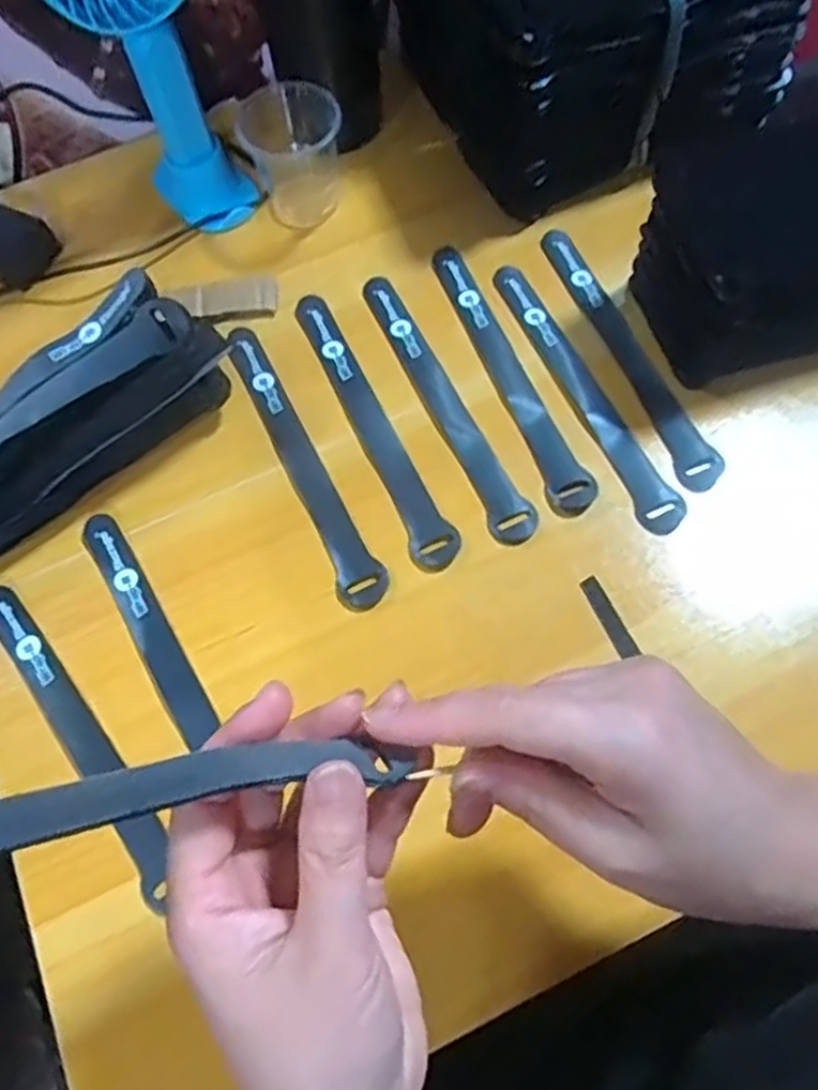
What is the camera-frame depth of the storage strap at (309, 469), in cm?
44.6
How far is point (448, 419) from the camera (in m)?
0.454
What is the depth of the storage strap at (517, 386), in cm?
46.1
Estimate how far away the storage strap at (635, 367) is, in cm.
46.1
